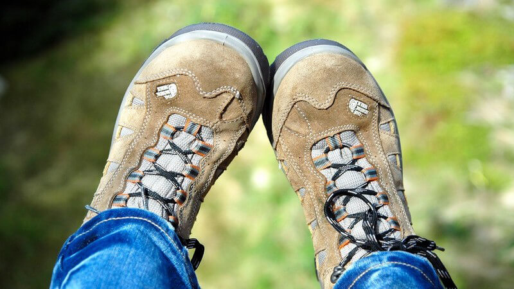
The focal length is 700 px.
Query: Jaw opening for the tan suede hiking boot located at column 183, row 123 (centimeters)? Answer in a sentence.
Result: Edge to edge, the tan suede hiking boot located at column 183, row 123 spans 10.6 centimeters.
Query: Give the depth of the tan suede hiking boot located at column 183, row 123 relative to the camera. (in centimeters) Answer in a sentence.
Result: The tan suede hiking boot located at column 183, row 123 appears at a camera distance of 59.2 centimeters.
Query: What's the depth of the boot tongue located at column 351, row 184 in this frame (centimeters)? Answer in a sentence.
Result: Seen from the camera, the boot tongue located at column 351, row 184 lies at a depth of 57.9 centimeters.
